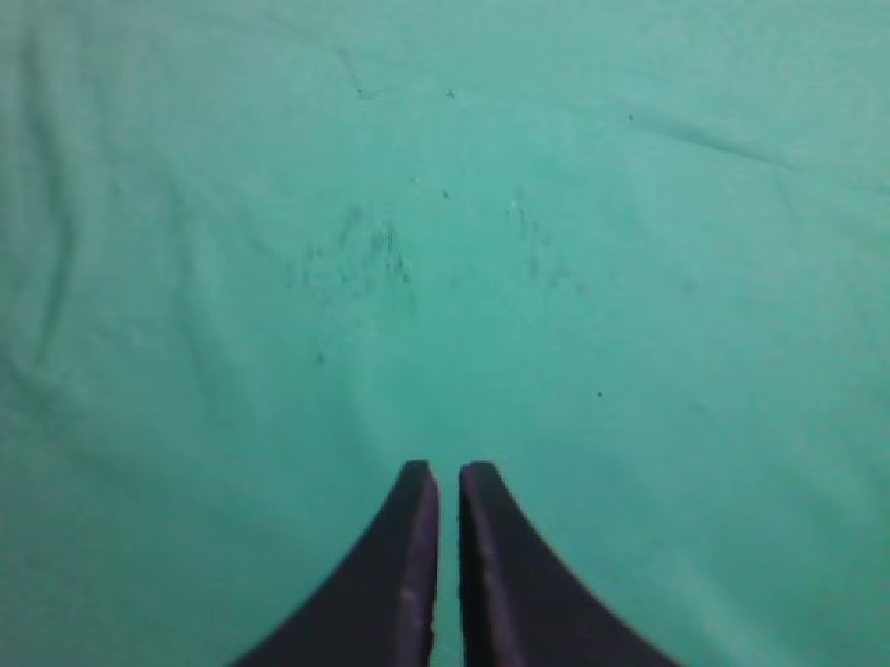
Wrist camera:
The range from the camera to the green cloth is 313 mm.
